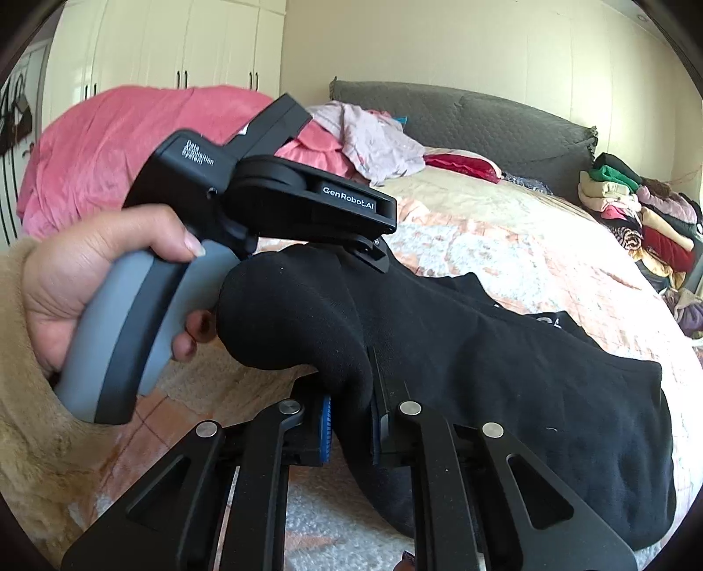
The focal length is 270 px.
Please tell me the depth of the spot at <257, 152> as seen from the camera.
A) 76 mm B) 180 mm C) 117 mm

C

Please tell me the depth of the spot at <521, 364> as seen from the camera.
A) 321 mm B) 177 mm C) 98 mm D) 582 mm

B

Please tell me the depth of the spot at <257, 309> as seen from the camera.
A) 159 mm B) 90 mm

B

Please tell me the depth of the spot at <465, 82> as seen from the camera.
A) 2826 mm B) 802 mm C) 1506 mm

C

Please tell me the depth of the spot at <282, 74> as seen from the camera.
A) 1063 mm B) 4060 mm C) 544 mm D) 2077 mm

D

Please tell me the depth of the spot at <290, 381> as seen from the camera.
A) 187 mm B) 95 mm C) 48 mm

A

